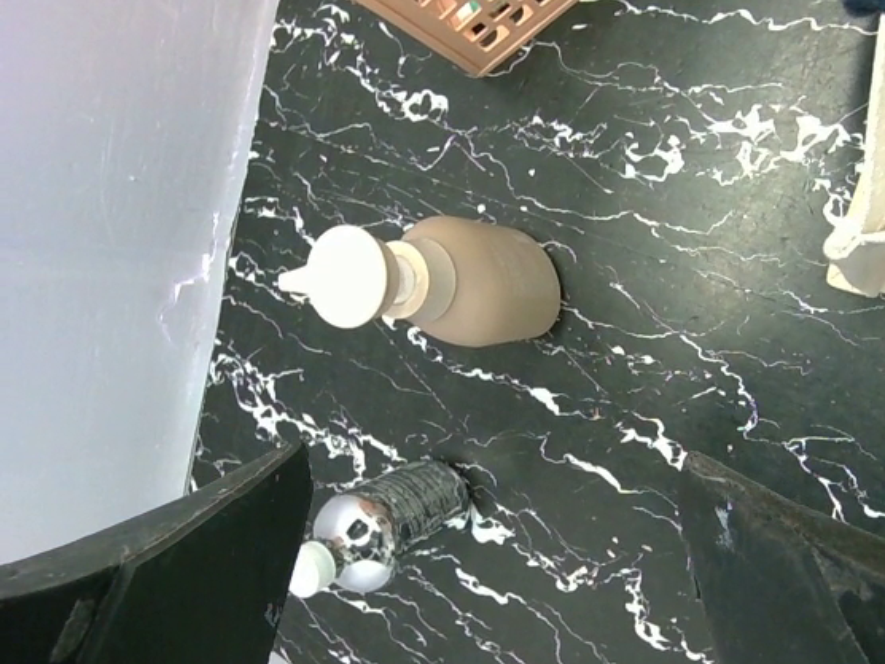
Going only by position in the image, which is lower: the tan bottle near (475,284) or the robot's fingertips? the robot's fingertips
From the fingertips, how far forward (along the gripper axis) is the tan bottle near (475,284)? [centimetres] 18.8
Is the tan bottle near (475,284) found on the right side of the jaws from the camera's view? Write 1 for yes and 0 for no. 0
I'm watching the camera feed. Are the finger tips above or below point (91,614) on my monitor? above
